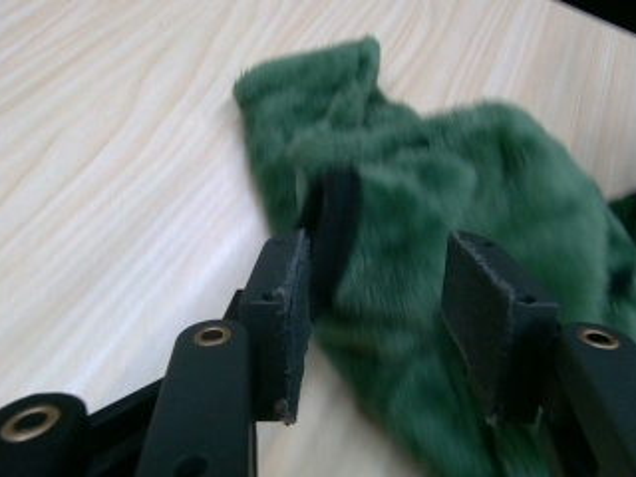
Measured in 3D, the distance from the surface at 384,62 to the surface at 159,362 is 206 mm.
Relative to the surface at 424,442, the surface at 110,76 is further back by 86 mm.
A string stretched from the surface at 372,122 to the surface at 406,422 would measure 136 mm.
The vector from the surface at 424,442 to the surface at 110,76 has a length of 222 mm.
